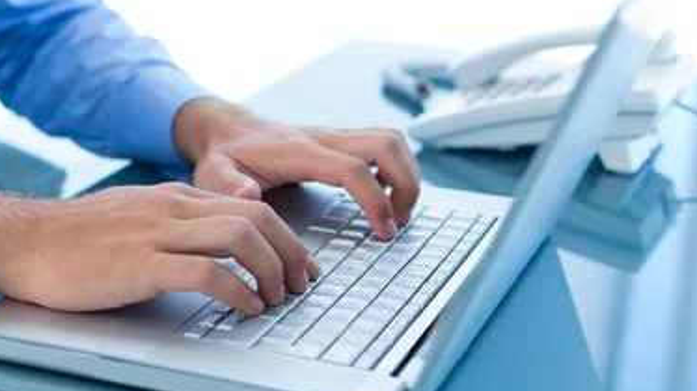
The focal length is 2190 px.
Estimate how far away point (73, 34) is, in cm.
157.0
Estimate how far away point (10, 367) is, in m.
1.116
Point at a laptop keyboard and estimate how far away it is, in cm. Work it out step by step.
Position in the image: (353, 289)
Edges: (181, 334), (494, 218)
Size in the image = sqrt((494 - 181)^2 + (334 - 218)^2) = 334 px
Actual size: about 17.8 cm
Depth = focal length * actual size / size in the image = 2190 * 17.8 / 334 = 116.7 cm
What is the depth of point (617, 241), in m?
1.314
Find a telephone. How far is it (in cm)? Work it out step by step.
Position in the image: (537, 97)
Edges: (384, 86), (690, 82)
Size in the image = sqrt((690 - 384)^2 + (86 - 82)^2) = 306 px
Actual size: about 20.7 cm
Depth = focal length * actual size / size in the image = 2190 * 20.7 / 306 = 148.1 cm
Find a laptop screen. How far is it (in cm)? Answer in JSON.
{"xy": [550, 175], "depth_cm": 103.4}
